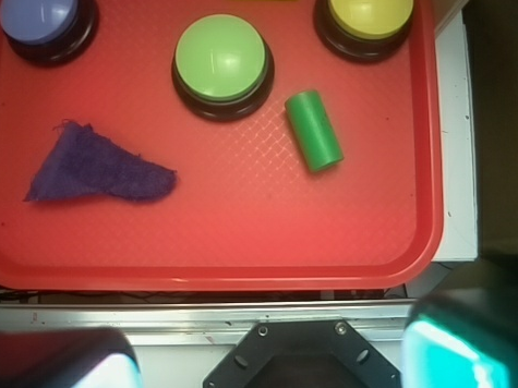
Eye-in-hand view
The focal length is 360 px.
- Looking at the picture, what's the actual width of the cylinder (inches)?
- The cylinder is approximately 1.1 in in width.
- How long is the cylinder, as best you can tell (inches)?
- From one end to the other, the cylinder is roughly 2.4 in.
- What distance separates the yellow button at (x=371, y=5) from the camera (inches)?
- The distance between the lens and the yellow button at (x=371, y=5) is 11.0 in.
